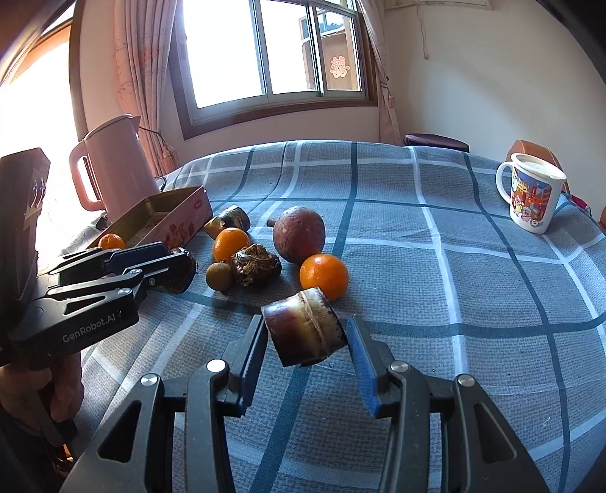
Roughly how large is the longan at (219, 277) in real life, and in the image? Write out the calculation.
True size ≈ 2.6 cm
Edge pixels: (216, 291), (224, 263)
Size in pixels = √((224 − 216)² + (291 − 263)²) = 29 px
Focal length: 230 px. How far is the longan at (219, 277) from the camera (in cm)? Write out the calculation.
Depth = focal length × true size / size in pixels = 230 × 2.6 / 29 = 20.6 cm
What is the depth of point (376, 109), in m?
1.88
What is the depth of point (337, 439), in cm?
9.9
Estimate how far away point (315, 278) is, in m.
0.17
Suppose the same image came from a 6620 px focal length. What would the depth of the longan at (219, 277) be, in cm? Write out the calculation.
Depth = focal length × true size / size in pixels = 6620 × 2.6 / 29 = 593.5 cm
